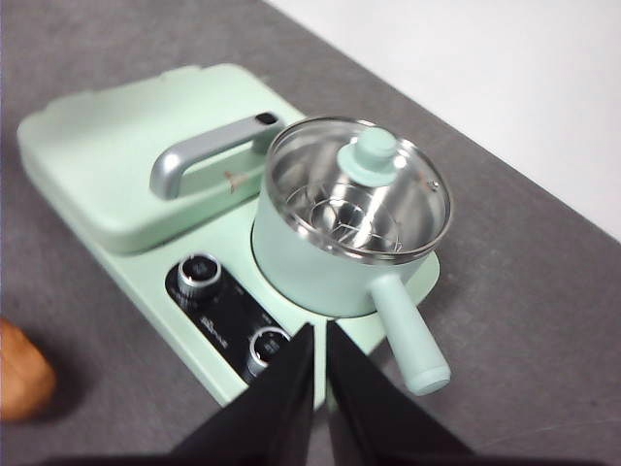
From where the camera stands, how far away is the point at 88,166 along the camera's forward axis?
0.365m

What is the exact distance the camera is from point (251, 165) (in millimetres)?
416

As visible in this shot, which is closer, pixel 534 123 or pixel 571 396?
pixel 571 396

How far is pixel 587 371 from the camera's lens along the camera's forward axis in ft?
1.556

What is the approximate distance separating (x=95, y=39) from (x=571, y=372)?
74.6 cm

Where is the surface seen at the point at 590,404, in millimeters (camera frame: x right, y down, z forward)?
(278, 177, 448)

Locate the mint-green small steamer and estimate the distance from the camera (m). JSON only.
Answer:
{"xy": [292, 256], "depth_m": 0.332}

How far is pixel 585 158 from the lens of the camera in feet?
2.050

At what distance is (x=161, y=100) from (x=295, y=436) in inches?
16.79

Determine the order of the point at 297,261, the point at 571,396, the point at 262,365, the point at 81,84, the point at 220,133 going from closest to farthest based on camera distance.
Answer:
the point at 262,365
the point at 297,261
the point at 220,133
the point at 571,396
the point at 81,84

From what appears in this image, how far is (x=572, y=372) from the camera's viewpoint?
0.469 metres

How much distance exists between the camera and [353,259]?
1.015 feet

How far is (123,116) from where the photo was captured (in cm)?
41.4

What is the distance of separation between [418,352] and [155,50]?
0.586 meters

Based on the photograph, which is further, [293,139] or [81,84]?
[81,84]

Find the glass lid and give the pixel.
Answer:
(359, 194)

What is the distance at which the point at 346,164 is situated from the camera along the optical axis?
0.338m

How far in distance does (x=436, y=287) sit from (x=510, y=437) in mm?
162

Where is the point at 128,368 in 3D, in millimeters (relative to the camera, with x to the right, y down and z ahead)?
(-153, 111, 355)
